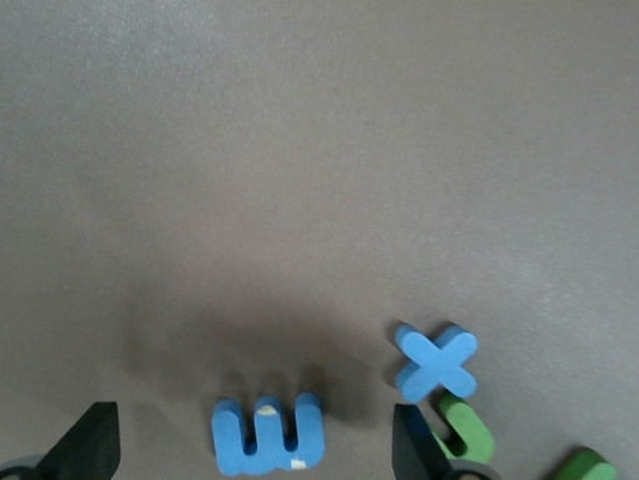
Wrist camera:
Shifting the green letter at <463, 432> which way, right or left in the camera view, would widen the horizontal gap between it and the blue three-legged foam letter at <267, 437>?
right
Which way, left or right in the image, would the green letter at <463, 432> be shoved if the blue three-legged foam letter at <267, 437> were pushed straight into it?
right
